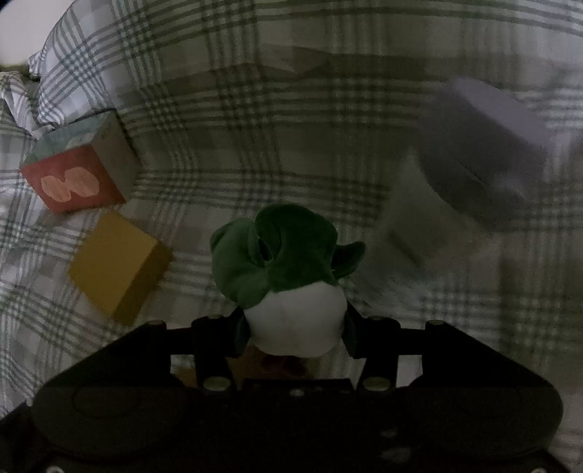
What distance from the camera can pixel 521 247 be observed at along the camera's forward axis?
0.557ft

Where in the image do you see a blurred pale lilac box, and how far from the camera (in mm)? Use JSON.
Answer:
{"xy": [484, 153], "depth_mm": 73}

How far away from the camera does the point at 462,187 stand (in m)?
0.088

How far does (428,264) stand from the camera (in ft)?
0.446

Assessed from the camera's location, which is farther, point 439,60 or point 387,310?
point 387,310

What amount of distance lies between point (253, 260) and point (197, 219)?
0.578ft

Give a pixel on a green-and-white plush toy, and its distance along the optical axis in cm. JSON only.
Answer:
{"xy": [288, 269], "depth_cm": 10.8}

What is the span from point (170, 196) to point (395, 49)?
26.3cm

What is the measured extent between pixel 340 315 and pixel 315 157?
166mm

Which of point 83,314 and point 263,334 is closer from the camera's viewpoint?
point 263,334

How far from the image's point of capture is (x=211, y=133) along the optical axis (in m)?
0.244

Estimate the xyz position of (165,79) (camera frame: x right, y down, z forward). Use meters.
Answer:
(-0.123, -0.150, 0.198)

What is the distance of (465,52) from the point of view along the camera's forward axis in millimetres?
123

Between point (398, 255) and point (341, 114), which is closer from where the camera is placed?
point (398, 255)

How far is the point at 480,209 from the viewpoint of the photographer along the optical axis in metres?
0.087

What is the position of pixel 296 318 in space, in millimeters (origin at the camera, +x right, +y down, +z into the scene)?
(-1, 30, 101)

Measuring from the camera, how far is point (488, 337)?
0.183m

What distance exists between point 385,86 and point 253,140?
129mm

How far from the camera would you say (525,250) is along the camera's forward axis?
0.167 m
